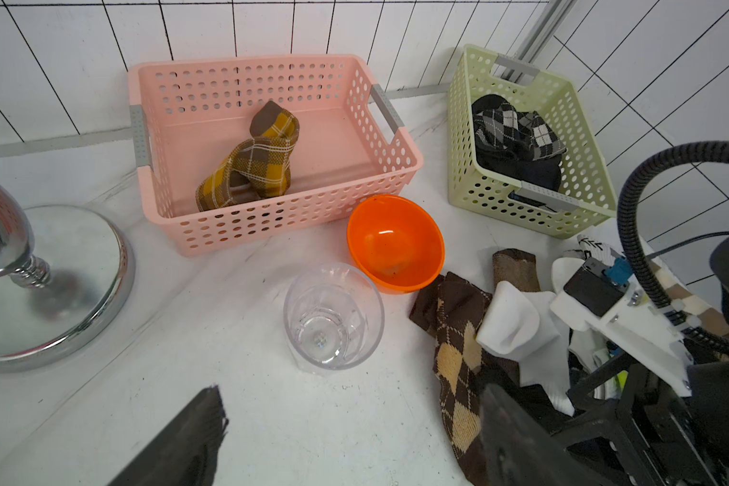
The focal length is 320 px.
Question: With the pink basket at (194, 101) as the goal, is the required motion of the green basket at (583, 205) to the left or to the right in the image?
Answer: Left

Question: To land on the green basket at (583, 205), should the pink basket at (194, 101) move up or down on screen?
Answer: Down

